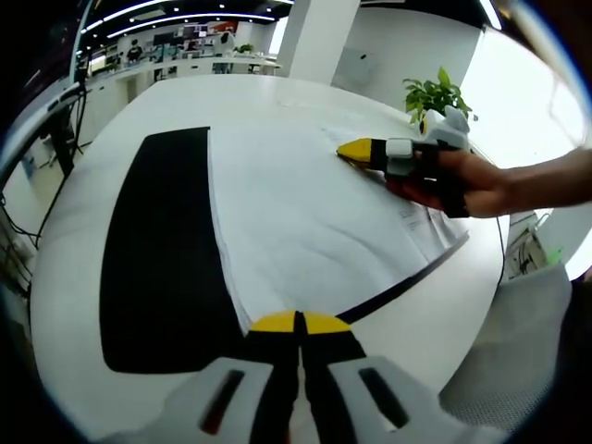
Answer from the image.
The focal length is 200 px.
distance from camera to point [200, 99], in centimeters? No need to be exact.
37 centimeters

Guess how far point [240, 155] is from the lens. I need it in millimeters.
225 millimeters

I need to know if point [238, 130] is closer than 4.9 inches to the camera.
no

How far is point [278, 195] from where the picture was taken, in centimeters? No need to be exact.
19 centimeters

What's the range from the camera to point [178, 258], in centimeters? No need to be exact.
12 centimeters

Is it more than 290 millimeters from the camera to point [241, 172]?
no

